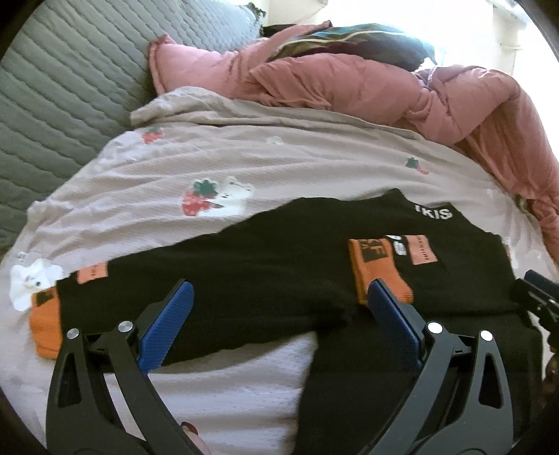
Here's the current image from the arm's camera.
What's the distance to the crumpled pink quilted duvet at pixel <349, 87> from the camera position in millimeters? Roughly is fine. 416 millimeters, roughly.
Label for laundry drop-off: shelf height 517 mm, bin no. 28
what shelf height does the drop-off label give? The shelf height is 517 mm.
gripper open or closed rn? The gripper is open.
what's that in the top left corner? It's a grey quilted surface, like a padded cover or headboard.
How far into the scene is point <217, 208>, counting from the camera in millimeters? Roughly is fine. It's 261 millimeters away.
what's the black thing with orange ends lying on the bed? It's a long-sleeved top.
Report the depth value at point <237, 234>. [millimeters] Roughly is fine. It's 230 millimeters away.
